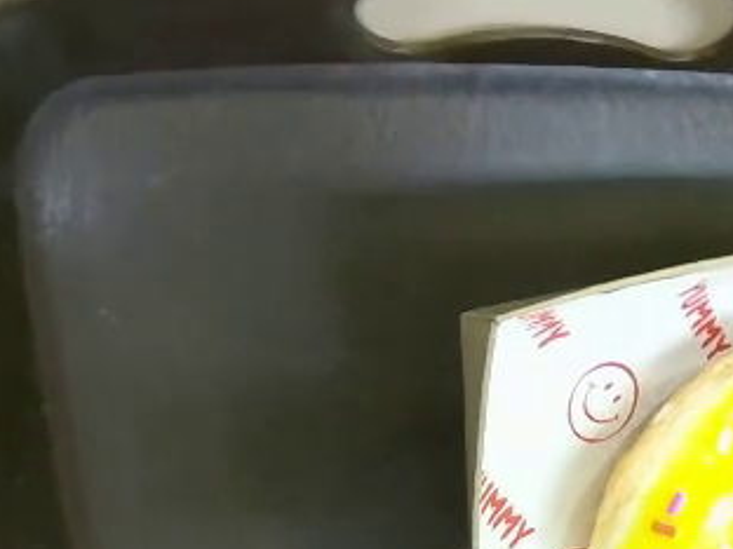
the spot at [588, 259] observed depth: 21 centimetres
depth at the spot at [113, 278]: 20 centimetres
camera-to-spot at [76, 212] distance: 20 centimetres
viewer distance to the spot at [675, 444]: 15 centimetres
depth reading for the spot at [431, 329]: 21 centimetres
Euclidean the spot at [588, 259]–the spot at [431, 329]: 4 centimetres
